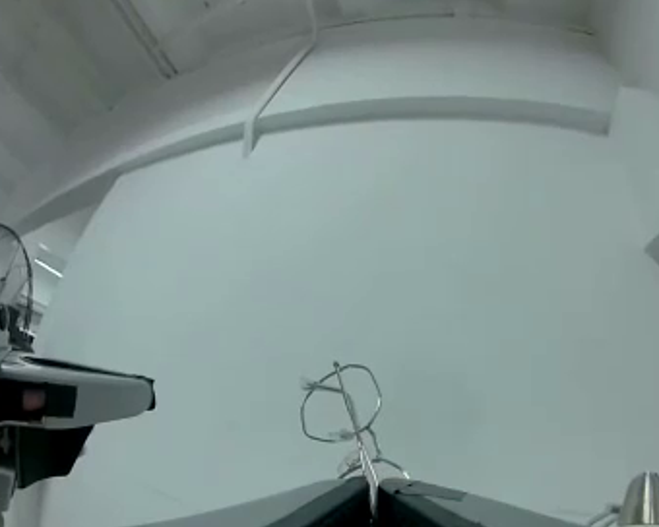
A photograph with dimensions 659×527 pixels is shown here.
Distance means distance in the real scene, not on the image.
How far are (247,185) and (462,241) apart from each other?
2.303 ft

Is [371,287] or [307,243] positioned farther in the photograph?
[307,243]

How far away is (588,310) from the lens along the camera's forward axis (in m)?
0.43

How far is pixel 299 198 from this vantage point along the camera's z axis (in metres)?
0.85

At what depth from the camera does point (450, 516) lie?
2.22 inches

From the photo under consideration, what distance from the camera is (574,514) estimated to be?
248mm

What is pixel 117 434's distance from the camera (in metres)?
0.62

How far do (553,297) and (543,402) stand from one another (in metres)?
0.21

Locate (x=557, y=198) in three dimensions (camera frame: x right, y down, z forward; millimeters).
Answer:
(540, -187, 598)

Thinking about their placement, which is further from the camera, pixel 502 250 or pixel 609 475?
pixel 502 250

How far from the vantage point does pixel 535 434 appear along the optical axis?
34.7 centimetres

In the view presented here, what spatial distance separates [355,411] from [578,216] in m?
0.67

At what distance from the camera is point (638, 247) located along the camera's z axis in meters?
0.46

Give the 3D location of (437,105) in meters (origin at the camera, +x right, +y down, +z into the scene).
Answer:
(0.323, -0.519, 0.881)

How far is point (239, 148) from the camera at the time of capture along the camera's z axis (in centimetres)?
115.8

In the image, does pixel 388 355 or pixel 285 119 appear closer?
pixel 388 355

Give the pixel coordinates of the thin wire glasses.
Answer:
(342, 407)

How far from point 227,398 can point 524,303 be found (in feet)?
2.10
